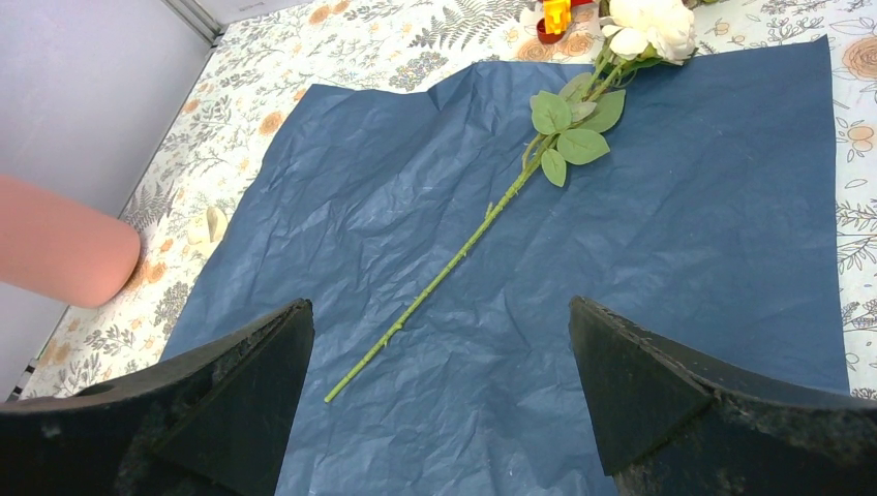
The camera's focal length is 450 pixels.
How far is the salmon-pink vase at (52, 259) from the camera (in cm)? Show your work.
Actual span ≈ 11.6 cm
Edges: (40, 293), (75, 201)
Span in the image = √((75 − 40)² + (293 − 201)²) = 98 px
Distance from the camera = focal length × actual span / span in the image = 450 × 11.6 / 98 = 53.3 cm
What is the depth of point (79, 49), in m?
0.656
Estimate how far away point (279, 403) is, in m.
0.119
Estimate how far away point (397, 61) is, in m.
0.537
